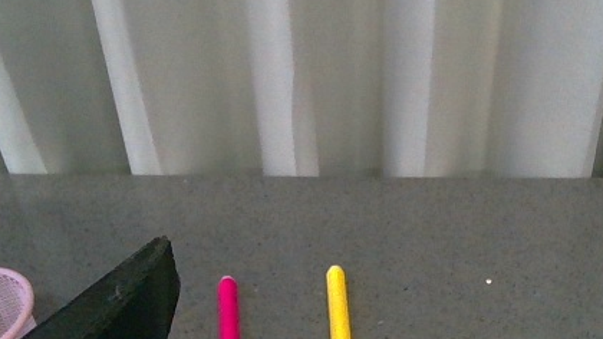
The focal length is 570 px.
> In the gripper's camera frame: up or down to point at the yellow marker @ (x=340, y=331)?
Down.
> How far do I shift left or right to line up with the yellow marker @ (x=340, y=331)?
2.0 cm to the left.
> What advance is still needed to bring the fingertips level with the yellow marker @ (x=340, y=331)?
23.1 cm.
